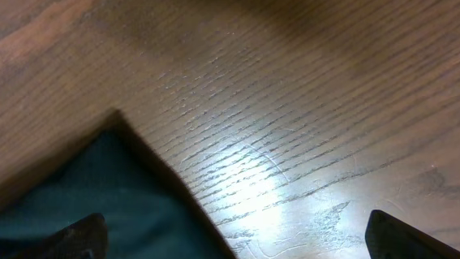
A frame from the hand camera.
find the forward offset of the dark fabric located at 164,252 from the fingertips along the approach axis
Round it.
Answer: 8 cm.
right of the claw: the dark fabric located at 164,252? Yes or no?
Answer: No.
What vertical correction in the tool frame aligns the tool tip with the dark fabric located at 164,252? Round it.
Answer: 10 cm down.
